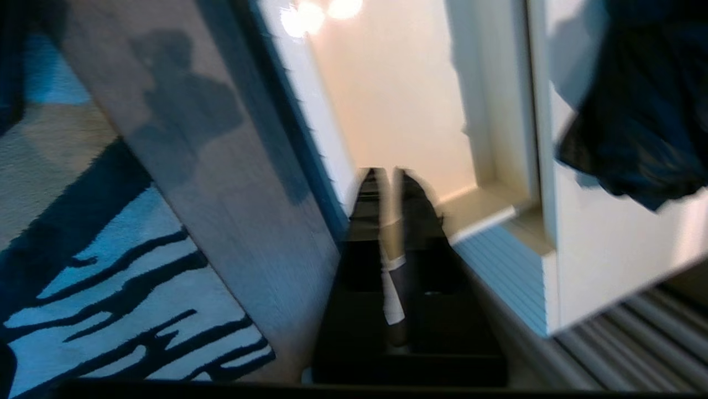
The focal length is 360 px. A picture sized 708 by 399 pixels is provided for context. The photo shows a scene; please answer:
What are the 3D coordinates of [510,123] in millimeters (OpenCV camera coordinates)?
(166, -83, 381)

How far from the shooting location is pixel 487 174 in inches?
17.88

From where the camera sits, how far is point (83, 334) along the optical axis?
689mm

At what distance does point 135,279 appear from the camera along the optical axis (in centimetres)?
67.6

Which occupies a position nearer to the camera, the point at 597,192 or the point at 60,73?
the point at 597,192

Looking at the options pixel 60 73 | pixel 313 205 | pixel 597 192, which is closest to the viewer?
pixel 597 192

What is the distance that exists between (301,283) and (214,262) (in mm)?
198

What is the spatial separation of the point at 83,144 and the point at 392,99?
511mm

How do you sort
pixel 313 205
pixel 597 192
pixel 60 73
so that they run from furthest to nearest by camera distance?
pixel 313 205 > pixel 60 73 > pixel 597 192

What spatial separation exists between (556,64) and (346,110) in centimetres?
19.2

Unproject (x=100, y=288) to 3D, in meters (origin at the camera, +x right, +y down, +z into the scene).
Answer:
(-0.481, 0.164, 0.662)

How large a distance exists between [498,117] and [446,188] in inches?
4.03

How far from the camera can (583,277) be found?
39.6 cm

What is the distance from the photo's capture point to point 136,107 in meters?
0.570

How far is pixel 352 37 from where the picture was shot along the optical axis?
344 millimetres

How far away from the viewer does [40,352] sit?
2.227 ft

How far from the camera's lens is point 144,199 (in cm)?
62.5

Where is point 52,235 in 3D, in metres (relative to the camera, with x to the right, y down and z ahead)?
(-0.521, 0.060, 0.603)

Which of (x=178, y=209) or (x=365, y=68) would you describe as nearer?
(x=365, y=68)

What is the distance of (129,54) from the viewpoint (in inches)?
21.23

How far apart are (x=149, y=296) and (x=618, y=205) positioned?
2.559 feet

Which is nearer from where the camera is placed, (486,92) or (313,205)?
(486,92)

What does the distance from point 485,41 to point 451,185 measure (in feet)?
0.550
